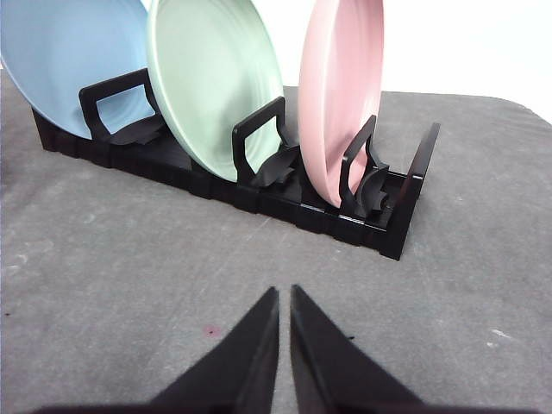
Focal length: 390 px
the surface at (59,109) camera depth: 396 millimetres.
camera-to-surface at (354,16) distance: 355 millimetres.
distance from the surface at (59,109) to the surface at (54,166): 59 millimetres.
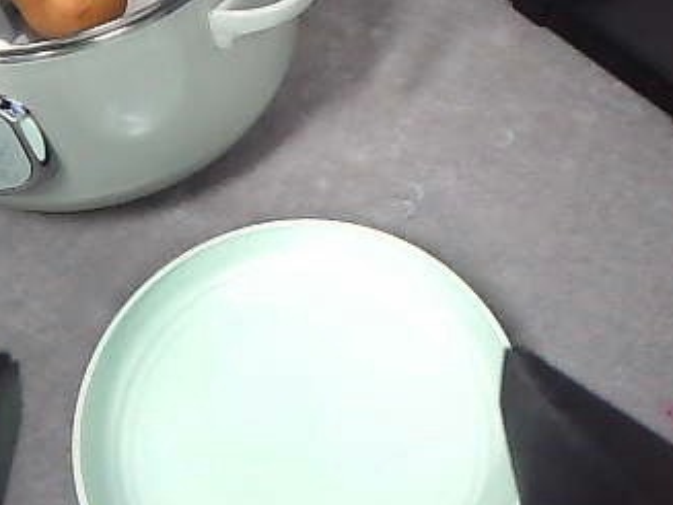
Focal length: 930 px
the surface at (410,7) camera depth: 582 millimetres.
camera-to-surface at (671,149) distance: 515 millimetres.
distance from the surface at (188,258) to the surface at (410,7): 233 millimetres.
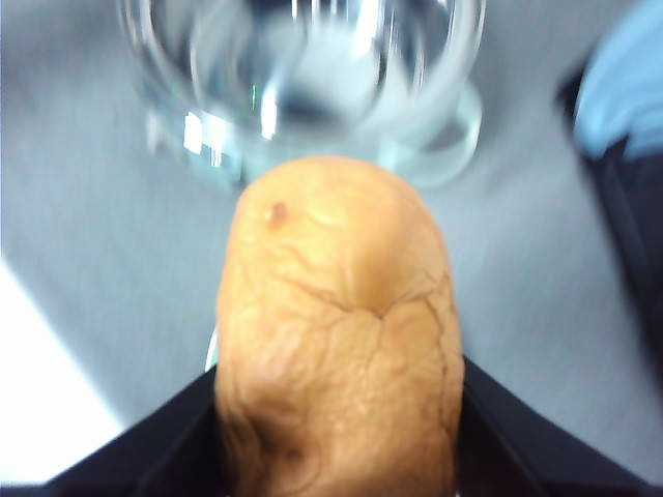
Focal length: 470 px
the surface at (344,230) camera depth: 87 millimetres.
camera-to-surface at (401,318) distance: 83 millimetres.
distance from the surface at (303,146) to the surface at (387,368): 225 millimetres.
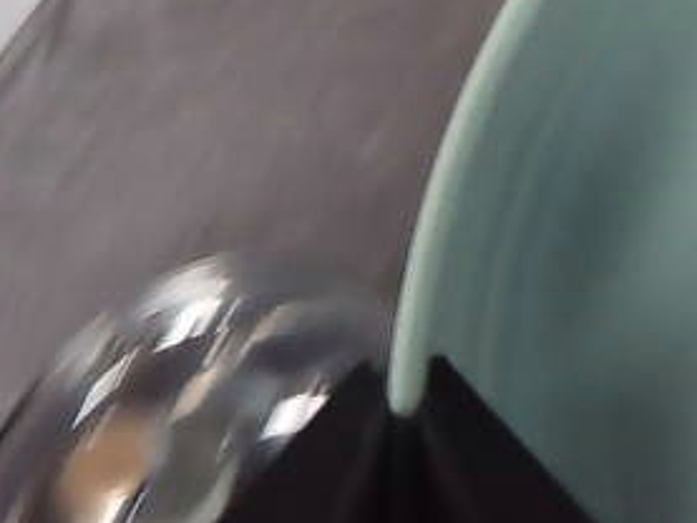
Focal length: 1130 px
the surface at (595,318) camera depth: 154 millimetres.
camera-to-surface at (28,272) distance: 810 millimetres.
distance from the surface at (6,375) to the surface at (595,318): 663 millimetres.
